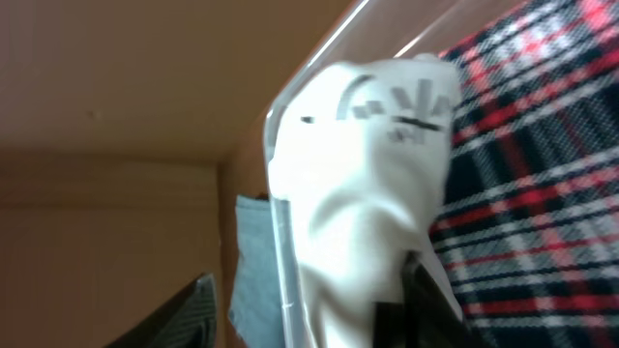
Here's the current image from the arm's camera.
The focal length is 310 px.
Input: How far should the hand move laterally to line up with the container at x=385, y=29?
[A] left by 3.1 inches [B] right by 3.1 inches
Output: [B] right by 3.1 inches
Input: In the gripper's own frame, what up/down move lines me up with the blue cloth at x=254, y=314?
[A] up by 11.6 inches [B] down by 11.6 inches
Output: [B] down by 11.6 inches
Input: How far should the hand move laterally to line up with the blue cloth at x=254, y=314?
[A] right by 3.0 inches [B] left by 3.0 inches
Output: [B] left by 3.0 inches
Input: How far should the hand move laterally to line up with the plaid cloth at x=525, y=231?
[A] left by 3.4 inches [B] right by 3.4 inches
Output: [B] right by 3.4 inches
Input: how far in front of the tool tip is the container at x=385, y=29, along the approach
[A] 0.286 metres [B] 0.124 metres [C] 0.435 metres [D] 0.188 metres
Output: [A] 0.286 metres
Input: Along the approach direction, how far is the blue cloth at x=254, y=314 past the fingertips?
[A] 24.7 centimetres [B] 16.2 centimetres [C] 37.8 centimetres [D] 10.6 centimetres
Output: [A] 24.7 centimetres
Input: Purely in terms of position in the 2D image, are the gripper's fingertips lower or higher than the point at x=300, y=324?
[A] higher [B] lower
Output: [A] higher
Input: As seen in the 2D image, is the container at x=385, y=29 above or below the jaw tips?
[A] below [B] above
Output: [B] above
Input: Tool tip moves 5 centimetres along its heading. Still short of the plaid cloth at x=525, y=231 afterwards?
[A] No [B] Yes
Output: [A] No
